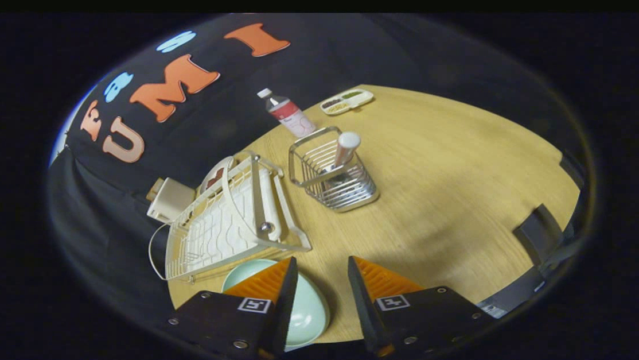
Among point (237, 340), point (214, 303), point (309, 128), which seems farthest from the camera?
point (309, 128)

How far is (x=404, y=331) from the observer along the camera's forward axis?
37mm

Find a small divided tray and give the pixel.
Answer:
[346, 100]

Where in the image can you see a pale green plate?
(310, 311)

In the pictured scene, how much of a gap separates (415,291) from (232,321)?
0.324 ft

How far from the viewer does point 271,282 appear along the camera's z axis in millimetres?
90

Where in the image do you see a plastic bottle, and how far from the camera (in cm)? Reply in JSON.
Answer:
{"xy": [290, 115], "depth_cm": 36.4}

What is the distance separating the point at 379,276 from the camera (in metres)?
0.094

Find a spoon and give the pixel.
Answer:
(345, 147)

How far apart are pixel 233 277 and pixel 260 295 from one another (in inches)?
7.26

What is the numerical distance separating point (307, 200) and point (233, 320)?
0.755 feet

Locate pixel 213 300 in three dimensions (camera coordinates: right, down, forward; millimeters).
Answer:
(-59, 62, 54)

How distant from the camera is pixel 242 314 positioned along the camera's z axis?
1.93 inches

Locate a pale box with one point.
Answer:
(169, 198)

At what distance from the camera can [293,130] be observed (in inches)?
15.60

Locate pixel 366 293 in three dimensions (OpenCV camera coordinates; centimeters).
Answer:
(3.0, 6.5, 7.5)

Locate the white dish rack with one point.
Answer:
(217, 230)

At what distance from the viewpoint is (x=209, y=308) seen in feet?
0.155

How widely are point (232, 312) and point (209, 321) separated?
0.014m

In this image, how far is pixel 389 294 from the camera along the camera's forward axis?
0.234 ft

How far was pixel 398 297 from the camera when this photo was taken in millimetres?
61

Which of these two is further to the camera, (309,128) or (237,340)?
(309,128)
